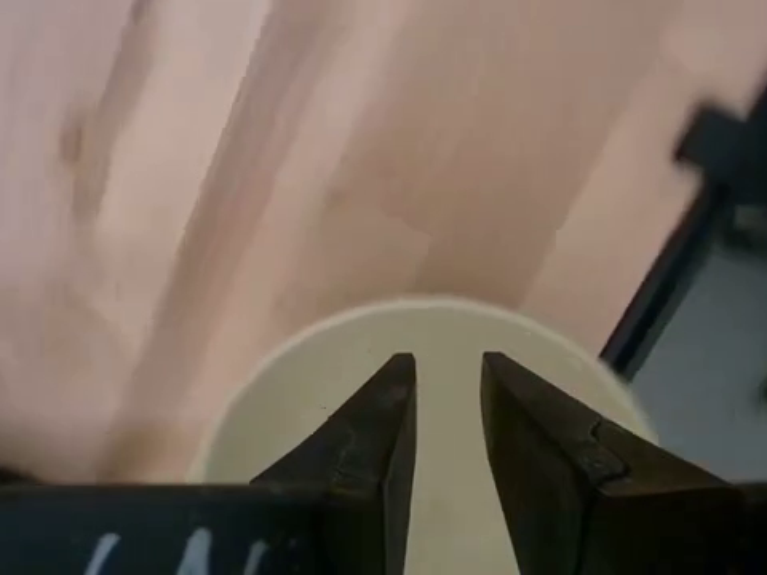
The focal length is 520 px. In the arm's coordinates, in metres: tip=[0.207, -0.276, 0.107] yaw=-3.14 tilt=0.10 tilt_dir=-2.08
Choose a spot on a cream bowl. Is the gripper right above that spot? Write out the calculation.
Cream bowl: at (435, 398)
Going straight down, the gripper lands at: (418, 269)
Offset right in the picture ≈ 0.007 m
Offset up in the picture ≈ -0.054 m
Picture right, in the arm's axes = (cos(yaw), sin(yaw)) = (cos(-3.14), sin(-3.14)) = (-1.000, -0.002)
Picture up, in the arm's axes = (-sin(yaw), cos(yaw)) = (0.002, -1.000)
Move = offset right * picture right + offset up * picture up = 0.007 * (-1.000, -0.002) + (-0.054) * (0.002, -1.000) = (-0.007, 0.054) m
Target = tip + move = (0.207, -0.276) + (-0.007, 0.054) = (0.200, -0.222) m
Length of the move = sqrt((-0.007)^2 + 0.054^2) = 0.054 m
Lined up (within 0.02 m)? 0.054 >= 0.02, so no
